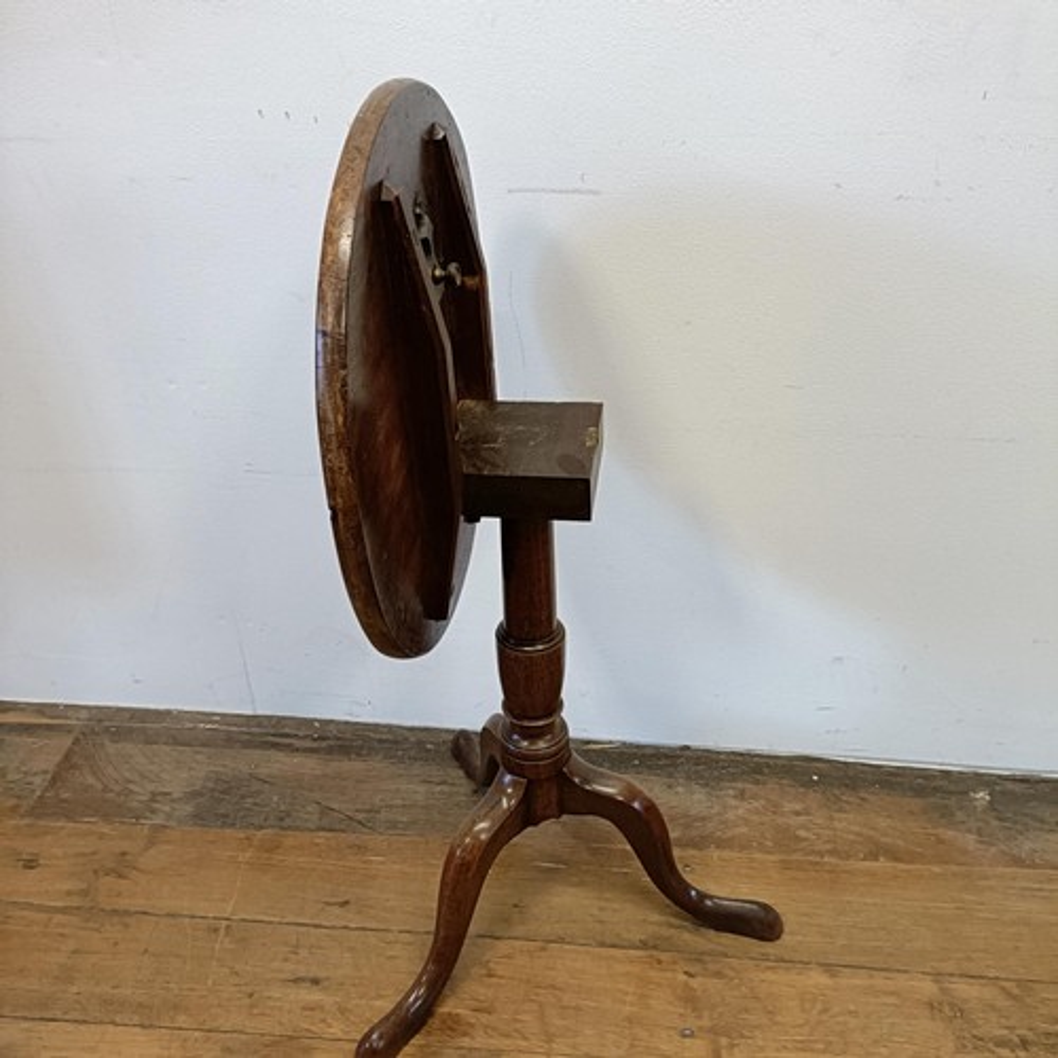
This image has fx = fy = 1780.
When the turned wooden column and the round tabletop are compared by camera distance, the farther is the turned wooden column.
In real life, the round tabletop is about 1.9 feet long.
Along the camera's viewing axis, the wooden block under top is 6.5 feet out.
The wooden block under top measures 0.5 feet across.
